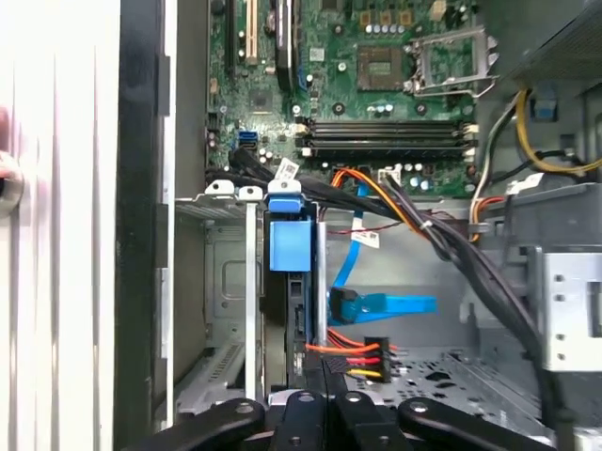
the black plug @ 375,349 distance from the green board @ 376,56 - 26.6 cm
the surface at 159,376 / the surface at 122,193 distance - 9.1 cm
viewer distance to the black plug @ 375,349 - 20.3 cm
the disk @ 284,244 camera range - 19.5 cm
the green board @ 376,56 observed depth - 34.2 cm
the surface at 429,282 z distance from camera - 35.2 cm
the surface at 456,38 distance from lens - 33.2 cm
the surface at 290,211 distance from lens - 19.3 cm
